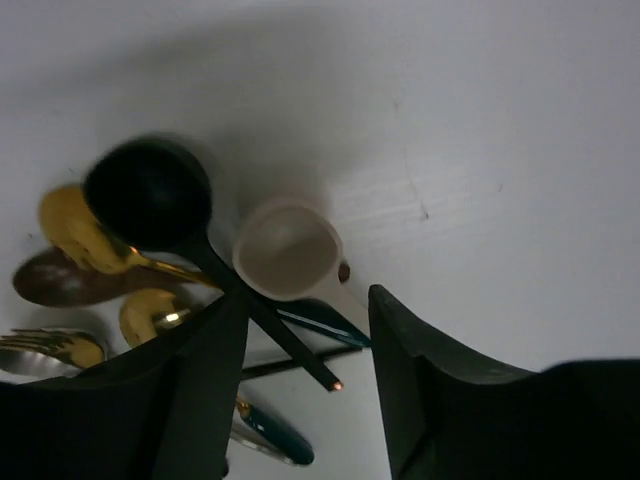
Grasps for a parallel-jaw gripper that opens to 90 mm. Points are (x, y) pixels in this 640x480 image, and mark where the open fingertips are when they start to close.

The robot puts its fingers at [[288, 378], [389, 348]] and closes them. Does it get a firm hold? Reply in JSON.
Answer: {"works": false, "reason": "off_balance"}

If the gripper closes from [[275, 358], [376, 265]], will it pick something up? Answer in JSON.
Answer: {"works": true}

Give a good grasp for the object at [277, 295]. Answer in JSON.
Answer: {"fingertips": [[242, 317], [376, 284]]}

